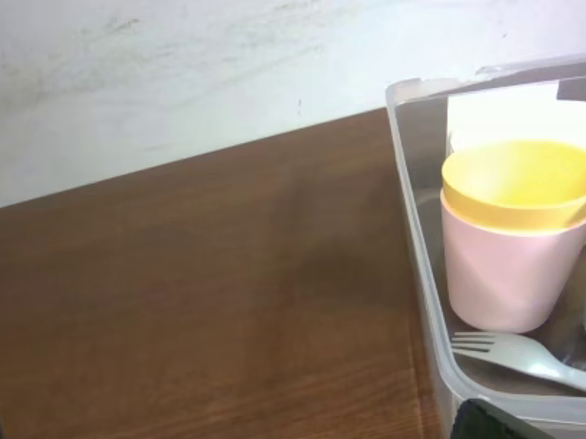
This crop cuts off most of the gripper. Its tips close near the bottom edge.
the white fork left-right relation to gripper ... Right
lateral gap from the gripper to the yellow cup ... Right 6.5 in
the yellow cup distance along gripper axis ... 7.4 in
